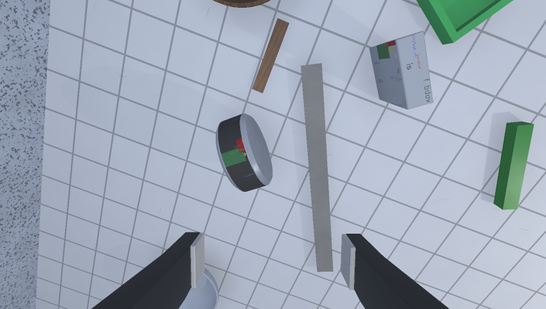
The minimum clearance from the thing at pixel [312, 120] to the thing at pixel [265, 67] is 30 millimetres.
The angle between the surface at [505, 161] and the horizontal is 90 degrees.
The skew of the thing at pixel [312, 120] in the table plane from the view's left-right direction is 83 degrees.
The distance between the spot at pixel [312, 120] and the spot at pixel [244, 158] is 104 millimetres.
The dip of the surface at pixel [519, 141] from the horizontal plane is 0 degrees.
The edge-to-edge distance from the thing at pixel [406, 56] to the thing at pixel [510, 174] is 130 millimetres.
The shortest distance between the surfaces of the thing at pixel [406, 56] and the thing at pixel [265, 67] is 93 millimetres.
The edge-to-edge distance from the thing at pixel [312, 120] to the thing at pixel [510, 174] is 207 millimetres.
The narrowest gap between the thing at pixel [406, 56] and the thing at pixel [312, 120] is 54 millimetres.
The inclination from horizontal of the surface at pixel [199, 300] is 38 degrees.
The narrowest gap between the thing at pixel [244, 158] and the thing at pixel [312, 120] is 47 millimetres.
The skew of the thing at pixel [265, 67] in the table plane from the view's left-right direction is 68 degrees.
